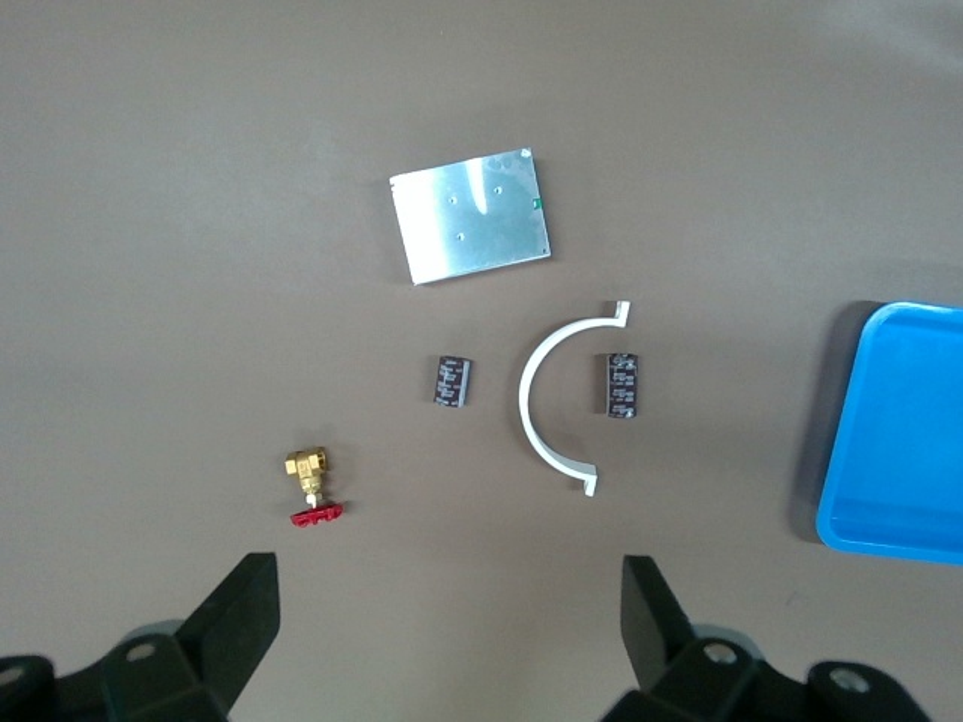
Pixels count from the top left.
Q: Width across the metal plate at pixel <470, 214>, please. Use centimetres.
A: about 13 cm
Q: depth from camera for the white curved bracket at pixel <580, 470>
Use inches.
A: about 23 in
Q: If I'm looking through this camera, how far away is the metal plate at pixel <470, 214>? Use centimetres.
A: about 53 cm
